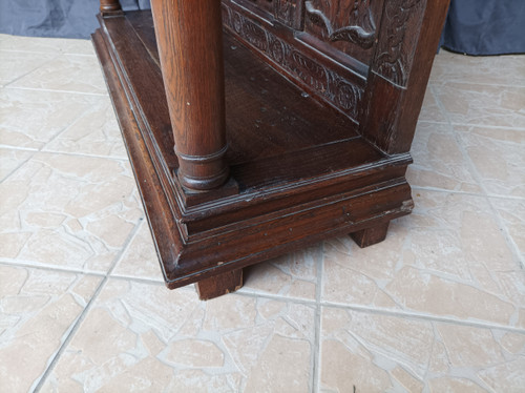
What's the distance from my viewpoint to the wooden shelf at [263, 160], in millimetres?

908 millimetres

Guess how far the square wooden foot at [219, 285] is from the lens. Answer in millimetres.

910 millimetres

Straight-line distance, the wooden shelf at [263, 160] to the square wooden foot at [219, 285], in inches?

8.6 inches

